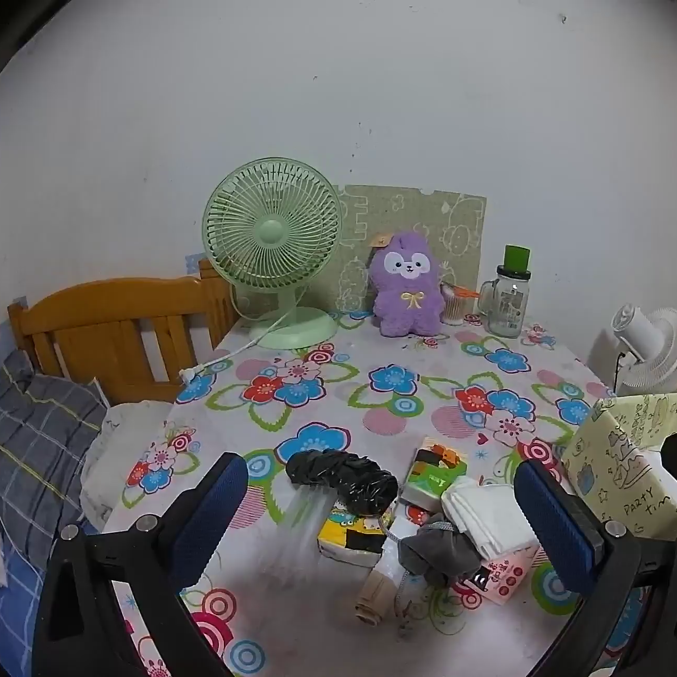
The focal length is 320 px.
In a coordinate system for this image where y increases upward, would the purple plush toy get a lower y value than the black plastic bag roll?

no

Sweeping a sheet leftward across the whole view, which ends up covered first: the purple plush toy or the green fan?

the purple plush toy

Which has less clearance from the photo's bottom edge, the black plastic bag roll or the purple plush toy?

the black plastic bag roll

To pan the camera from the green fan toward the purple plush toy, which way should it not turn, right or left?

left

